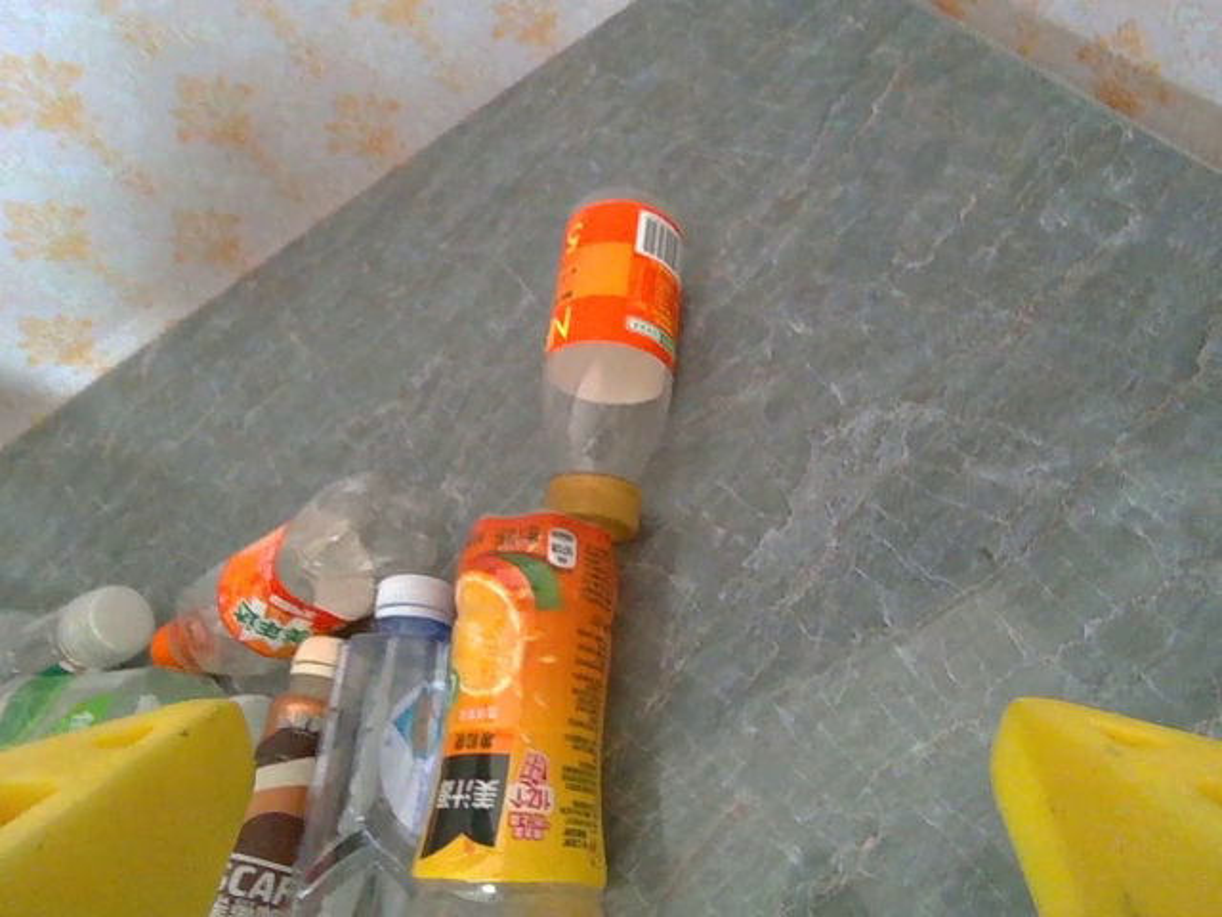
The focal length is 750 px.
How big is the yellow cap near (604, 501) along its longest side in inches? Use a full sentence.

Measured along its longest side, the yellow cap near (604, 501) is about 1.5 inches.

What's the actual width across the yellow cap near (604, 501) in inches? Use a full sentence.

From the image, the width of the yellow cap near (604, 501) is estimated at 0.8 inches.

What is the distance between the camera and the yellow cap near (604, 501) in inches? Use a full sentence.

The z-distance from the camera to the yellow cap near (604, 501) is 11.6 inches.

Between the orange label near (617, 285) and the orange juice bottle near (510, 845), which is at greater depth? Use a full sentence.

Between the orange juice bottle near (510, 845) and the orange label near (617, 285), the one that lies farther from the camera is the orange label.

